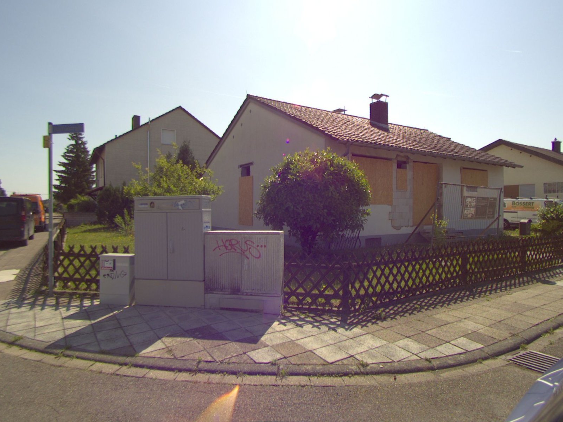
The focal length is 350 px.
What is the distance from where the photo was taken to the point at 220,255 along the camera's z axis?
4.96 meters

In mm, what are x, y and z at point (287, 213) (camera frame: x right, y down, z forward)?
(127, 55, 7918)

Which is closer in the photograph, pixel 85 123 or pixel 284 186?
pixel 85 123

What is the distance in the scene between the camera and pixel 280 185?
805cm

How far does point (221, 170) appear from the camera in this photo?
57.0ft

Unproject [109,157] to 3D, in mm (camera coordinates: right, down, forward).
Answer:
(-13972, -4169, 27828)

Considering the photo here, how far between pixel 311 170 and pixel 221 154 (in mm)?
10205

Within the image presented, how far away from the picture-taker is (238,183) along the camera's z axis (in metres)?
15.9

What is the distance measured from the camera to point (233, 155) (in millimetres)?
16286

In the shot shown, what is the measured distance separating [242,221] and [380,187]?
6.21m

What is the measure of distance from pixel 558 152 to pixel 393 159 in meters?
24.0

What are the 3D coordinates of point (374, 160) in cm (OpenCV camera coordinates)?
(322, -168, 1225)

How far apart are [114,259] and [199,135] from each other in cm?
2799

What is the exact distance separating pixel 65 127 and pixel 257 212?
4.55 metres

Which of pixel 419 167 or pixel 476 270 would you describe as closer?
pixel 476 270

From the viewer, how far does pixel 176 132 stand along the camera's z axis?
3073 centimetres

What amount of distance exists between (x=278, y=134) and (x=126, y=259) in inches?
355

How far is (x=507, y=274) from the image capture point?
7.63 m

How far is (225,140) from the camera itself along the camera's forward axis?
17.1 metres

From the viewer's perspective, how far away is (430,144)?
14.6 m

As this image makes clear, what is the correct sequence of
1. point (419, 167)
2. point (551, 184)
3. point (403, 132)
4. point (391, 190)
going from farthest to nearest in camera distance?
point (551, 184), point (403, 132), point (419, 167), point (391, 190)

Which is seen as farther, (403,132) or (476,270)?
(403,132)

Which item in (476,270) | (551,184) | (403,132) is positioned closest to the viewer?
(476,270)
